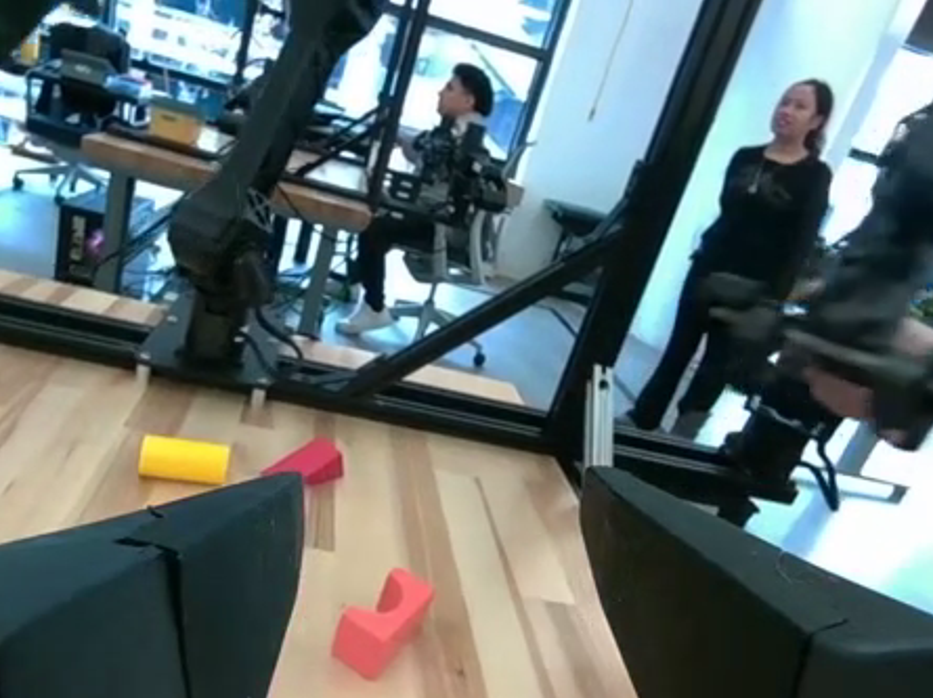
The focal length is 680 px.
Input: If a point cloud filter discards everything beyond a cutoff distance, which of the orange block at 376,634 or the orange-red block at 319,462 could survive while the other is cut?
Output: The orange block
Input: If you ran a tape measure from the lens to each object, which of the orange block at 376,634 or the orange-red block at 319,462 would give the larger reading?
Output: The orange-red block
